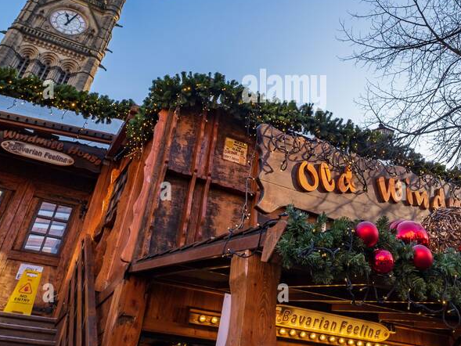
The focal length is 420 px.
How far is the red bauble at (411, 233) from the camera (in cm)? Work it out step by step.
Edge pixels: (395, 230), (428, 233)
Real span ≈ 31.7 cm
Apparent span = √((428 - 395)² + (233 - 230)²) = 33 px
Distance = focal length · real span / apparent span = 420 · 31.7 / 33 = 403.5 cm
